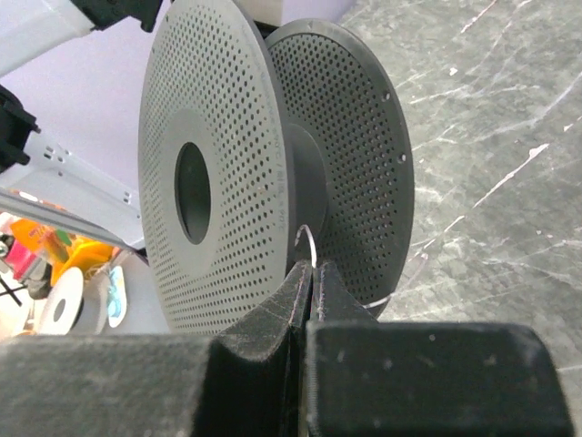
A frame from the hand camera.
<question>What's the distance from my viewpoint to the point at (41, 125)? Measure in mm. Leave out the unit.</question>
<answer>764</answer>
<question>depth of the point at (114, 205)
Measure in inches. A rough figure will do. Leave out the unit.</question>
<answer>22</answer>
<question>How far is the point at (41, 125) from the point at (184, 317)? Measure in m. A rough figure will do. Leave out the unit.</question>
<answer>0.69</answer>
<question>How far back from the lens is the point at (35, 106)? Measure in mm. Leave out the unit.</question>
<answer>739</answer>
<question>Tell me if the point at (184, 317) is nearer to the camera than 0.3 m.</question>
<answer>yes</answer>
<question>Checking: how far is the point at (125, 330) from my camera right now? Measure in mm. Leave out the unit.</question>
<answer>847</answer>
